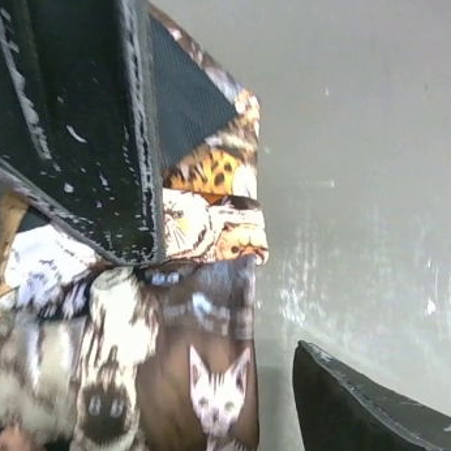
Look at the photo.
Input: Where does the fabric at x=117, y=387 sit laterally compared with the fingertips? In millimeters, please.
Output: left: 9 mm
